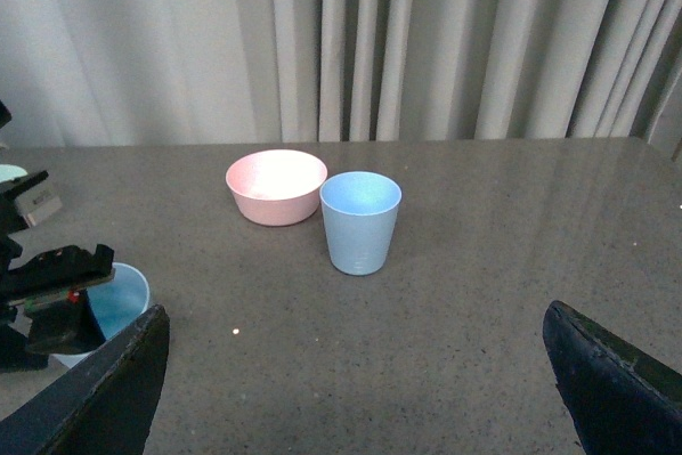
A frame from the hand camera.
Relative to the gripper, is the blue cup at [360, 200] on the left? Yes or no? -> No.
In the direction the gripper is pointing, how far off is the blue cup at [360, 200], in centimetres? Digits only. -> 34.0
